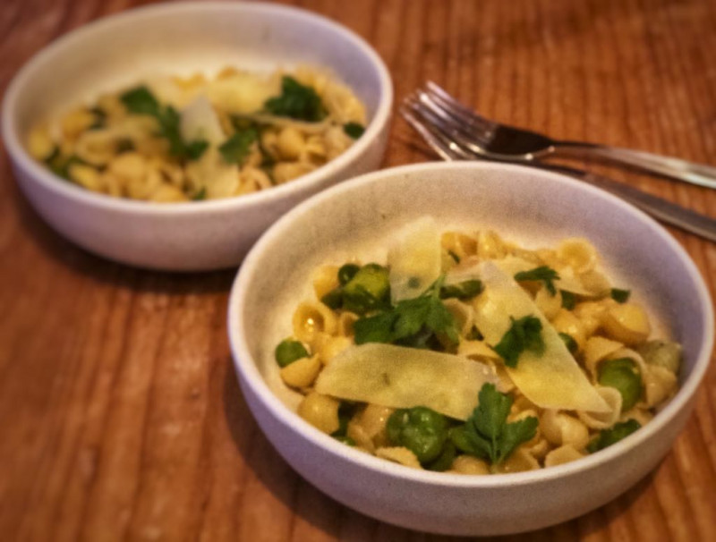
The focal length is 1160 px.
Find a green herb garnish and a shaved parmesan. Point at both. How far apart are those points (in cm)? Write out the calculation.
Green herb garnish: at (410, 322), depth ≈ 44.6 cm
Shaved parmesan: at (406, 378), depth ≈ 44.3 cm
Offset across the image ≈ 2.1 cm
Depth offset = 44.6 − 44.3 = 0.3 cm
Distance = √(offset across the image² + depth offset²) = √(2.1² + 0.3²) = 2.1 cm
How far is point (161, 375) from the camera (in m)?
0.499
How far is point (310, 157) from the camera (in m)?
0.573
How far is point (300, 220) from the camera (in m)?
0.492
